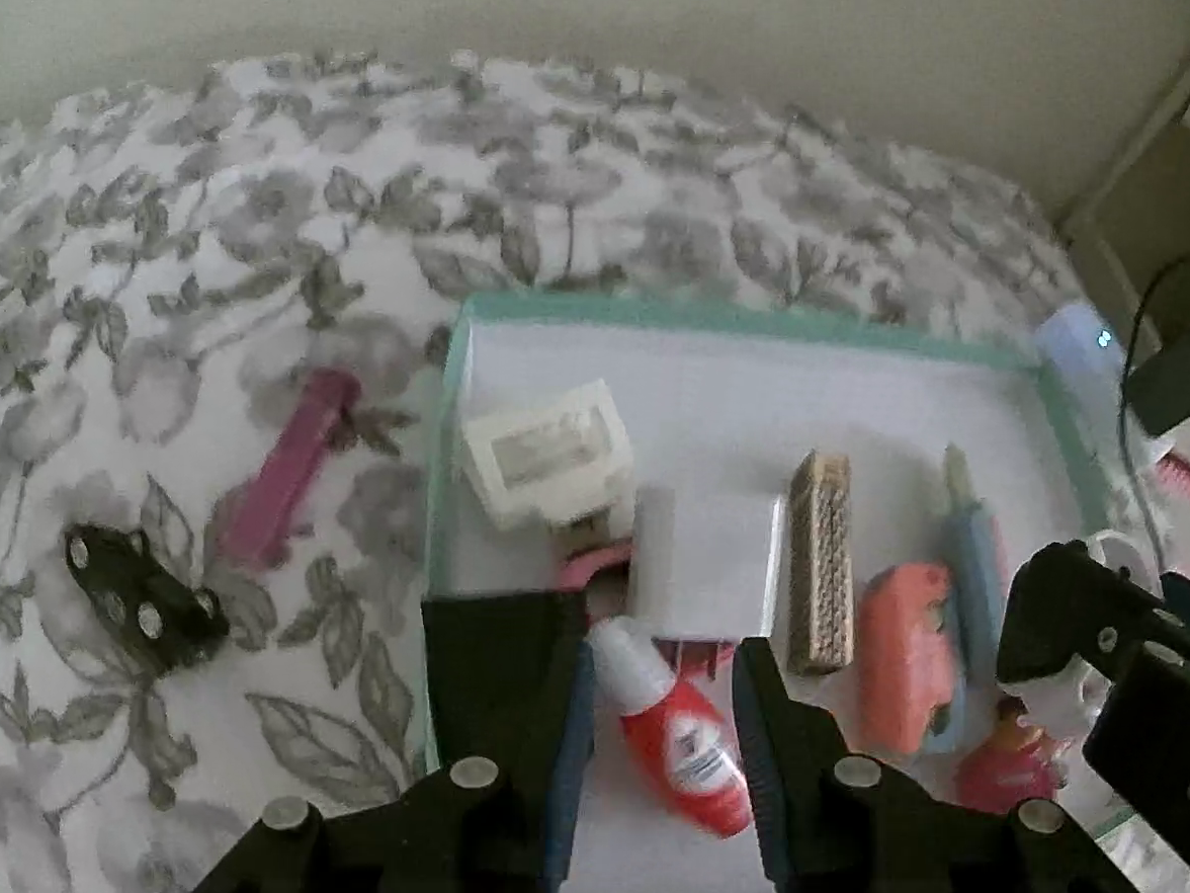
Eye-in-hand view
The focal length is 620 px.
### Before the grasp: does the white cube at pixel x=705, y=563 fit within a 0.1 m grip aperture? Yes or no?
yes

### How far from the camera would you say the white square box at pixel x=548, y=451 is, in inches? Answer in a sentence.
The white square box at pixel x=548, y=451 has a depth from the camera of 7.8 in.

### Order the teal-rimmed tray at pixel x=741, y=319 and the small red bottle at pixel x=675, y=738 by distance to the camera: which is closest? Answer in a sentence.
In the comparison between the teal-rimmed tray at pixel x=741, y=319 and the small red bottle at pixel x=675, y=738, the closer to the camera is the small red bottle.

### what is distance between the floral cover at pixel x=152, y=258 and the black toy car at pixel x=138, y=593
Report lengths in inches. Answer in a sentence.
The distance from the floral cover at pixel x=152, y=258 to the black toy car at pixel x=138, y=593 is 7.9 in.

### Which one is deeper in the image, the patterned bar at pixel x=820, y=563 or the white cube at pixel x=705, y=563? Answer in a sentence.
Comparing the patterned bar at pixel x=820, y=563 and the white cube at pixel x=705, y=563, the more distant object is the patterned bar.

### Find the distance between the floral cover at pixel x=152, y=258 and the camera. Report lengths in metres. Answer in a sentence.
Seen from the camera, the floral cover at pixel x=152, y=258 lies at a depth of 0.225 m.

